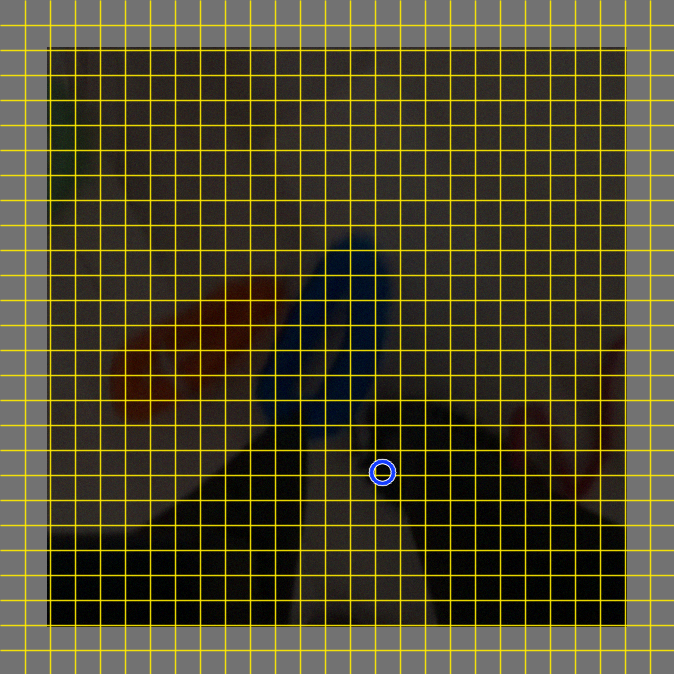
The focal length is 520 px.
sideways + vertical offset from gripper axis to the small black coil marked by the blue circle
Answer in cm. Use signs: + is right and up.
+0.9, -3.2
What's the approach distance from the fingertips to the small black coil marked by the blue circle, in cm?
3.1
